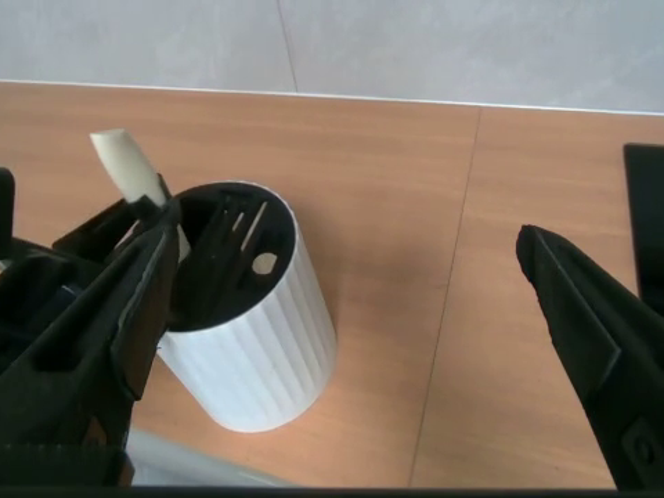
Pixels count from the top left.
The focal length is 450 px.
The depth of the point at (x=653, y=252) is 0.52 m.
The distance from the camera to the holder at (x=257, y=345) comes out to 0.34 m.
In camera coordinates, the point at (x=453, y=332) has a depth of 0.49 m.
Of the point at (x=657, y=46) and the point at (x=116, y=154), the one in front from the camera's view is the point at (x=116, y=154).
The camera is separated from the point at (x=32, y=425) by 0.06 m.
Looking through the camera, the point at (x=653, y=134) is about 0.65 m away.
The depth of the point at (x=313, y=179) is 0.68 m.
